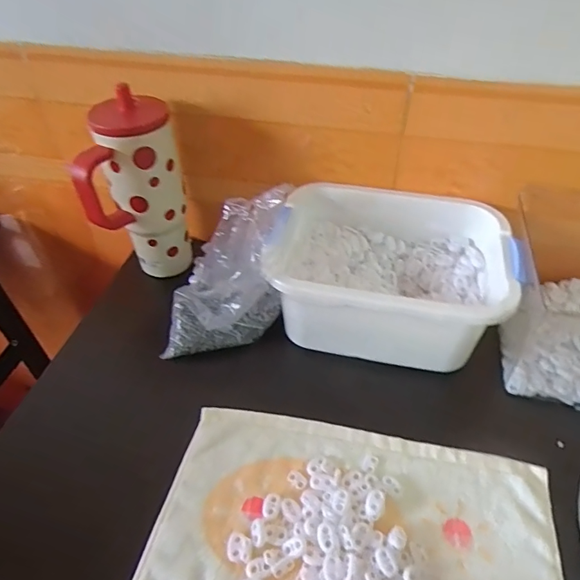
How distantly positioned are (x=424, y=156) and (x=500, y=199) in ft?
0.353

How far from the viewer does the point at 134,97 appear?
507 millimetres

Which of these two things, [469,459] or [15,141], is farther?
[15,141]

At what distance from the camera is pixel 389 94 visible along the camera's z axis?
0.481 metres

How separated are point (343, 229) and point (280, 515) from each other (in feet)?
1.103

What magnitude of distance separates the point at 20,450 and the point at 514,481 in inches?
20.29

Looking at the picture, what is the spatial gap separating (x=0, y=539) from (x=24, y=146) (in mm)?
611

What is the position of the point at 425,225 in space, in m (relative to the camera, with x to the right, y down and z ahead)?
(0.170, -0.081, 0.568)

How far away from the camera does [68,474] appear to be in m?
0.578

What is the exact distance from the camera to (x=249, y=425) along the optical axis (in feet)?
1.508

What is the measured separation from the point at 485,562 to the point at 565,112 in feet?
1.410

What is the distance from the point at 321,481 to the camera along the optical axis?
0.412 metres

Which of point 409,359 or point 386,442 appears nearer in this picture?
point 386,442

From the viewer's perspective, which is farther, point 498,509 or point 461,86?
point 461,86

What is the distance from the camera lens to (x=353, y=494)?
401mm

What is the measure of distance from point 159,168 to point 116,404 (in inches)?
12.32

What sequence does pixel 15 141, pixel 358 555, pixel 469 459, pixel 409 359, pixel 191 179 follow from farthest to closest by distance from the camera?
pixel 15 141, pixel 191 179, pixel 409 359, pixel 469 459, pixel 358 555

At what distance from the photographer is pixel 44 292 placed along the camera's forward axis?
1.025 meters

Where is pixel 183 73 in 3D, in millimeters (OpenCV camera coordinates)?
(-116, -237, 505)

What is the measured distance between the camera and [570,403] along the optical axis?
1.538ft

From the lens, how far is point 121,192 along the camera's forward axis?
0.536 meters

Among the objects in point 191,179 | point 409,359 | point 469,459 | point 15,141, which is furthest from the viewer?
point 15,141

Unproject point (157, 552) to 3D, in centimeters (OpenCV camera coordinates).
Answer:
(-10.9, 21.6, 37.4)
